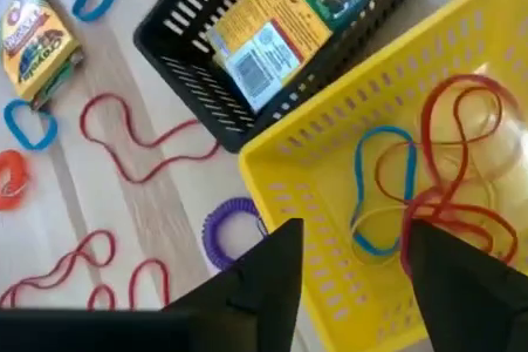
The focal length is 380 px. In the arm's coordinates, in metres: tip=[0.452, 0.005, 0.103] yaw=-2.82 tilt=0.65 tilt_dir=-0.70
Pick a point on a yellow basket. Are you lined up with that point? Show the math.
Yellow basket: at (331, 173)
Where the gripper would land if lowered straight down: (412, 235)
Gap right in the image ≈ -0.045 m
Gap up in the image ≈ 0.037 m
Image right, in the arm's axes = (cos(yaw), sin(yaw)) = (cos(-2.82), sin(-2.82)) = (-0.949, -0.316)
Image up, in the arm's axes = (-sin(yaw), cos(yaw)) = (0.316, -0.949)
Move = gap right * image right + gap up * image up = -0.045 * (-0.949, -0.316) + 0.037 * (0.316, -0.949) = (0.054, -0.021) m
Target = tip + move = (0.452, 0.005) + (0.054, -0.021) = (0.506, -0.016) m
Distance to move = sqrt(0.054^2 + (-0.021)^2) = 0.058 m
Lined up (within 0.02 m)? 0.058 >= 0.02, so no
